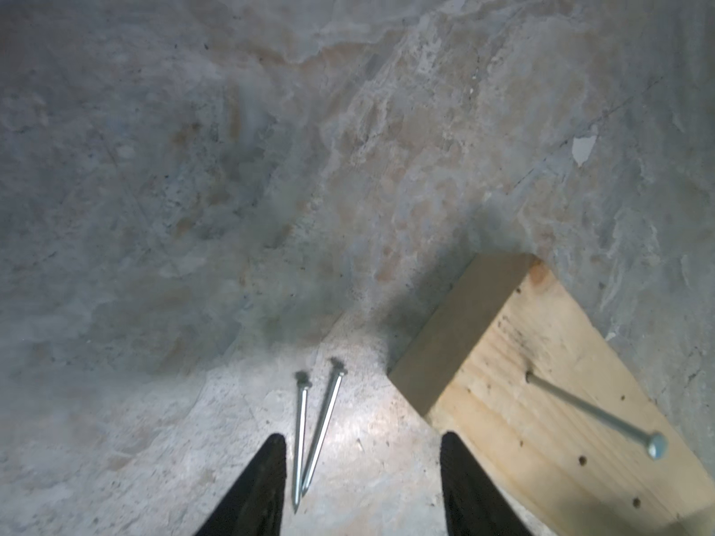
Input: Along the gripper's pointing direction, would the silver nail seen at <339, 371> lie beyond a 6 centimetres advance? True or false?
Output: False
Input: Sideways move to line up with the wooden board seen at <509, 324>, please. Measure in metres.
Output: right by 0.060
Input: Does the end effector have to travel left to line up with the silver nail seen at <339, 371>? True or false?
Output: True
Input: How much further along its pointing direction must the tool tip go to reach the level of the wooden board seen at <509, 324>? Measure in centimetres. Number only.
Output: 3.8
